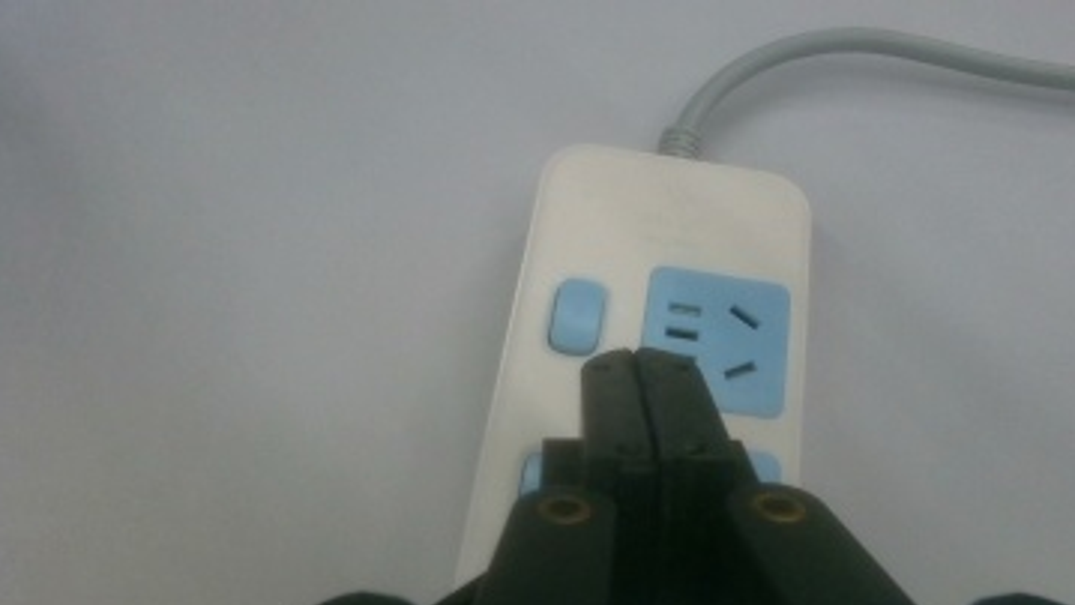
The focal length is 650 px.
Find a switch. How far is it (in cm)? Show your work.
Location: (579, 315)
Opposite edges: (552, 312), (604, 322)
Span in pixels = √((604 - 552)² + (322 - 312)²) = 53 px
Physical span ≈ 1.3 cm
Distance from the camera = focal length × physical span / span in pixels = 650 × 1.3 / 53 = 15.9 cm
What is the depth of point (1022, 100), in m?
0.22
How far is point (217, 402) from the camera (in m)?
0.17
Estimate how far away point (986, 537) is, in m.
0.17
